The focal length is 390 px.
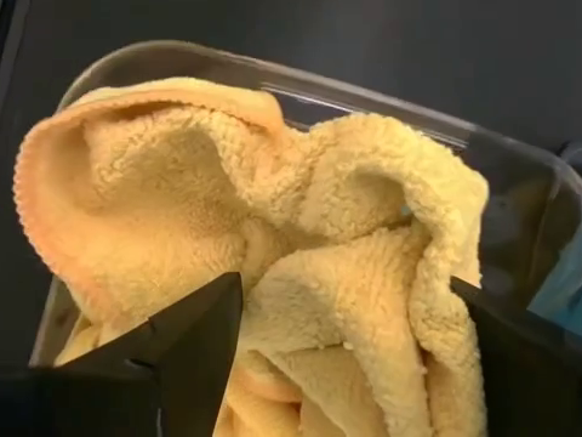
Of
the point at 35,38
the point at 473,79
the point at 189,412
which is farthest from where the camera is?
the point at 473,79

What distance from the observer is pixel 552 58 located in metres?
0.25

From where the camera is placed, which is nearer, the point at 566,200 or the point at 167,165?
the point at 167,165

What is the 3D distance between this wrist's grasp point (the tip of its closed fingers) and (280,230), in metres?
0.02

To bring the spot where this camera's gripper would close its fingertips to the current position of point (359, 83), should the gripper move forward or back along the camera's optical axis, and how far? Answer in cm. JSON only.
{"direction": "forward", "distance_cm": 12.2}

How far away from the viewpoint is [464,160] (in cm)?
23.7

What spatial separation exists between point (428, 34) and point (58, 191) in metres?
0.22

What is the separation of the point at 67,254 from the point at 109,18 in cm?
15.8

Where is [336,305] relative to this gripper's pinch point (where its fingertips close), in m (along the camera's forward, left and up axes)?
(-0.019, 0.004, -0.001)

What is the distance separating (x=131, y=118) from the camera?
0.10m

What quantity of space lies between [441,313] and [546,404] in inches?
0.97

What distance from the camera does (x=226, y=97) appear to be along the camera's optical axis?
9.9 cm

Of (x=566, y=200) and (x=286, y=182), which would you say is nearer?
(x=286, y=182)

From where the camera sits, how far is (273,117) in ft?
0.33

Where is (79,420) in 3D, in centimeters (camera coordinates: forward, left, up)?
(4.1, 2.2, -2.1)

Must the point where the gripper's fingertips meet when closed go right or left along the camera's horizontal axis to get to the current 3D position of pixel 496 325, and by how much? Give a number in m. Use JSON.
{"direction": "right", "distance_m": 0.026}

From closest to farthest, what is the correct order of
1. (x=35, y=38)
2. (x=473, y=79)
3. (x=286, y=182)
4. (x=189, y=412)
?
(x=189, y=412)
(x=286, y=182)
(x=35, y=38)
(x=473, y=79)

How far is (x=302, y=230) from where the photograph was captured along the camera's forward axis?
103 mm

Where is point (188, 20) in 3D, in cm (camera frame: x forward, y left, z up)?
(21.9, 5.6, 11.0)

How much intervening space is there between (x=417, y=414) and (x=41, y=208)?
111 mm

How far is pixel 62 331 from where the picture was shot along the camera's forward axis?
8.08 inches

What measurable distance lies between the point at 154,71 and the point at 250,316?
16.3cm

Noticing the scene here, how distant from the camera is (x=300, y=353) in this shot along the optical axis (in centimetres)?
10.8

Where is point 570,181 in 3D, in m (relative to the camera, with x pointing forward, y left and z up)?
(0.243, -0.179, 0.024)

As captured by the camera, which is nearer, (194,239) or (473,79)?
(194,239)

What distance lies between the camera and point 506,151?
0.24 m

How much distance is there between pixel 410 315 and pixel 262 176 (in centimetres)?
5.0
